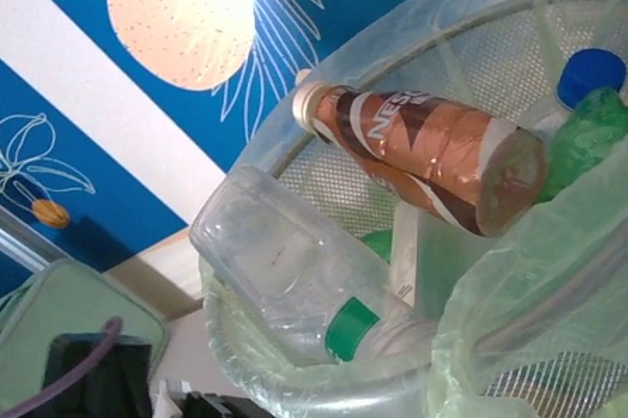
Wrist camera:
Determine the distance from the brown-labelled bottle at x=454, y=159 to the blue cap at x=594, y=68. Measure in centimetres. 9.2 centimetres.
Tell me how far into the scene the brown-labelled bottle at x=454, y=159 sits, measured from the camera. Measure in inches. 9.9 inches.
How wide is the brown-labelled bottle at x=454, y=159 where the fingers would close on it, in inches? 2.0 inches.
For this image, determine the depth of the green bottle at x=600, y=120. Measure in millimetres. 253 millimetres.
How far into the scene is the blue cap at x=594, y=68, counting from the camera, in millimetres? 272 millimetres.
